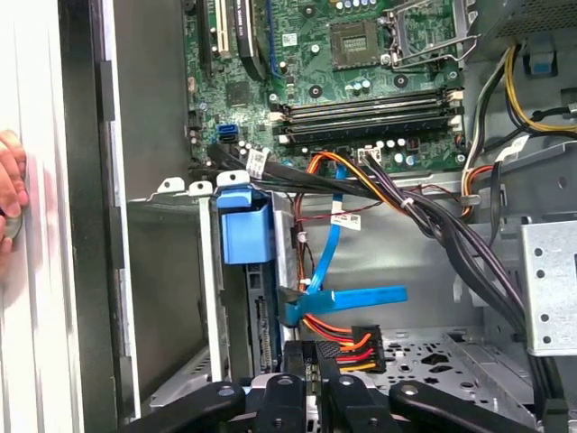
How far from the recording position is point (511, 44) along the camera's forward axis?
0.940ft

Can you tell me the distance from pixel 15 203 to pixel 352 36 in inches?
14.45

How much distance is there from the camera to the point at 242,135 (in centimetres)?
32.9

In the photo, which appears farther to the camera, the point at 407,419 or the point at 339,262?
the point at 339,262

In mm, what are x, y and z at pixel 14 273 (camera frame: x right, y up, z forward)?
(-290, -57, 378)

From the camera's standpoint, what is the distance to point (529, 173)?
21.1 centimetres

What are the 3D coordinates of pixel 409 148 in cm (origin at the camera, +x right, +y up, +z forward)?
(10.5, 6.1, 30.2)

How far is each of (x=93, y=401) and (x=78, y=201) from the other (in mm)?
99

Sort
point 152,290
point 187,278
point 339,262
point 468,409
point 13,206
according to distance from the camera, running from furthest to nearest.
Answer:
1. point 13,206
2. point 339,262
3. point 187,278
4. point 152,290
5. point 468,409

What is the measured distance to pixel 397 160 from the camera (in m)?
0.303

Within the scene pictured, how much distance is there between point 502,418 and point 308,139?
9.70 inches

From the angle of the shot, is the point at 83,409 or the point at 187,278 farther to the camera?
the point at 187,278

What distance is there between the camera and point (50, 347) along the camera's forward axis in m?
0.371

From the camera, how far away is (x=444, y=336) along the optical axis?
31.4 centimetres

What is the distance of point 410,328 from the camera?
0.324 metres

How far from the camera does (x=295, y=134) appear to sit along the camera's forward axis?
0.297 meters

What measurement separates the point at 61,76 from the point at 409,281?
0.298 meters
